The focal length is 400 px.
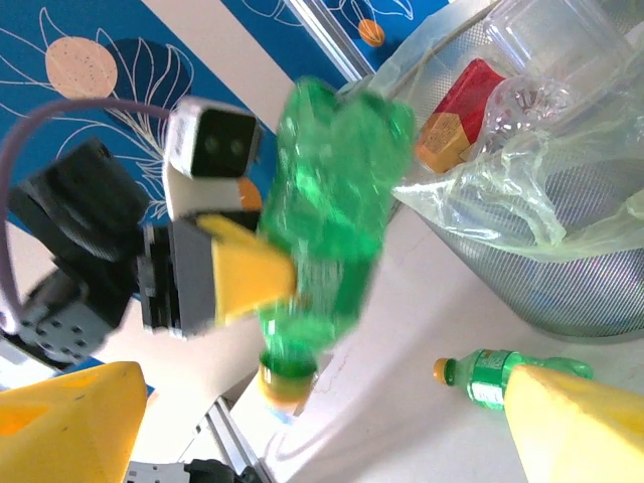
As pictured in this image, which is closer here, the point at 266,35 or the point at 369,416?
the point at 369,416

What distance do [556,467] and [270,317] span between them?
0.128 m

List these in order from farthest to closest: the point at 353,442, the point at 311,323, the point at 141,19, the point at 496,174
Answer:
the point at 141,19, the point at 353,442, the point at 496,174, the point at 311,323

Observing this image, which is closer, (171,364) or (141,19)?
(141,19)

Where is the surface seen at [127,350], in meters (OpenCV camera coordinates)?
(-0.352, 0.200, 0.718)

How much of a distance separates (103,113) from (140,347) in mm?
418

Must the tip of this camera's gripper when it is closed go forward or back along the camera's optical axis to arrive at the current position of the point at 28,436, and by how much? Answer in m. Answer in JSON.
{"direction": "back", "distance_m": 0.033}

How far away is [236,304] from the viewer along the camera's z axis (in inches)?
6.72

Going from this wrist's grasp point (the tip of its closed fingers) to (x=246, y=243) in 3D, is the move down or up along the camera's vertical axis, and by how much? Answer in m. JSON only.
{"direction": "up", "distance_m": 0.033}

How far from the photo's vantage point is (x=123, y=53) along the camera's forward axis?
2.136 feet

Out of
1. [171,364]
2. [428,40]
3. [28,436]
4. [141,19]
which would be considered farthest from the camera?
[171,364]

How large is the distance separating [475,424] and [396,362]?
14.5cm

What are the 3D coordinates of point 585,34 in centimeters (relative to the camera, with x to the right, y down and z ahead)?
(24.9, -19.4, 36.8)

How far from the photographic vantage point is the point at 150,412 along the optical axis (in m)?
0.756

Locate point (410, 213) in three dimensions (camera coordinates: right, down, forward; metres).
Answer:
(0.174, -0.054, 0.766)

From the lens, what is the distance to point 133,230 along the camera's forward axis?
269 millimetres

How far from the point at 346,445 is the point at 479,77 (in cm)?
47.5

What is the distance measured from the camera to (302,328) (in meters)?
0.179

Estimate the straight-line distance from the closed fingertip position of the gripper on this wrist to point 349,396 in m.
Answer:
0.531

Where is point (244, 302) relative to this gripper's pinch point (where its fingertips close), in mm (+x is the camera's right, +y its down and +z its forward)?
(-34, -7, 77)

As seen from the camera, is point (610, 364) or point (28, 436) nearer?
point (28, 436)

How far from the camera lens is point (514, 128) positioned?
24.5 centimetres

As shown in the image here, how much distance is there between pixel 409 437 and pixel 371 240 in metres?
0.407

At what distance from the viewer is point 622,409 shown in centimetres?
7.1

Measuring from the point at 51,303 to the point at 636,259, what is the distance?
0.447 m

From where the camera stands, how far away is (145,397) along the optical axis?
95 millimetres

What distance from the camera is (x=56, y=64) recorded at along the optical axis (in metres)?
0.611
